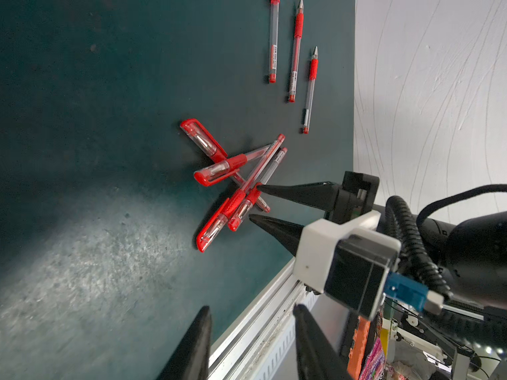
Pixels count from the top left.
1. how far in front of the tool tip is the pen seen at 314,56, along the approach
In centimetres, please. A rough figure will do. Digits only.
36
2. Estimate how far the pen seen at 314,56 sits to the left or right of the gripper tips. In centimetres, please. A rough figure will do. Digits only. Use signs: + is right.
10
